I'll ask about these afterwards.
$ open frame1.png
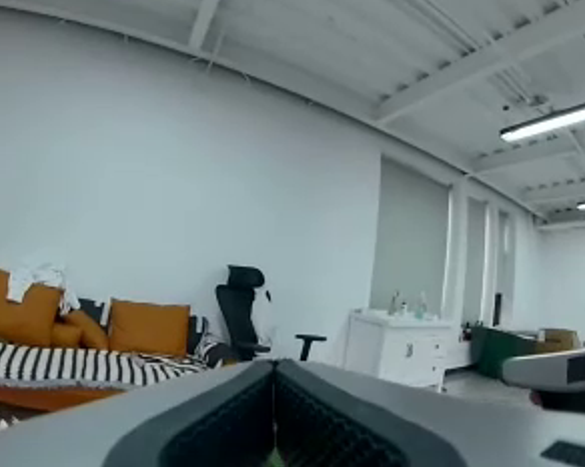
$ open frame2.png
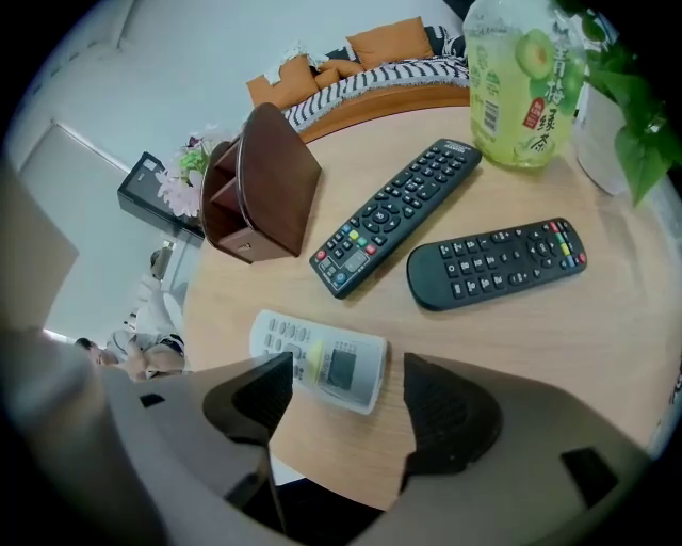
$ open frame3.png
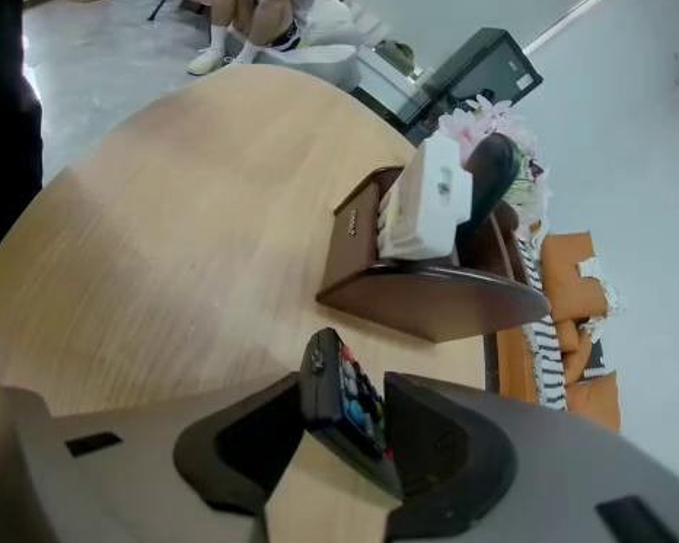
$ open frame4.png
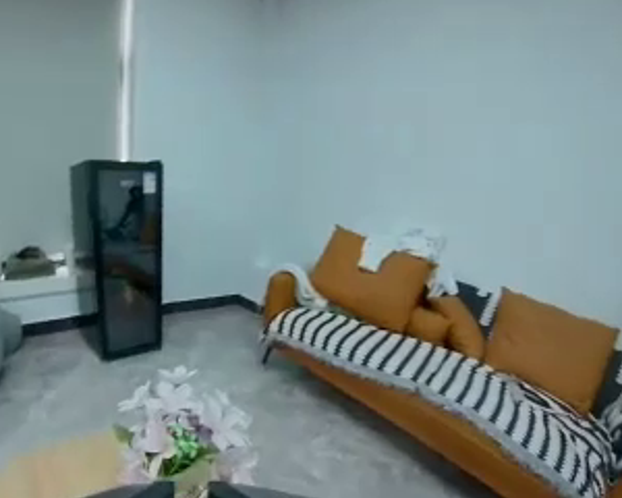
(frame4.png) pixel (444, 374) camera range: 1.20 meters
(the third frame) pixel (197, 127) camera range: 0.16 meters
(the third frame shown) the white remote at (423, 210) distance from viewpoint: 0.08 meters
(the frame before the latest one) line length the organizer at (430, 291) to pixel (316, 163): 0.19 meters
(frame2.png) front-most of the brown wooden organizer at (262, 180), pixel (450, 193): Pixel (450, 193)
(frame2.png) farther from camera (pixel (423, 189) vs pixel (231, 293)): Pixel (231, 293)
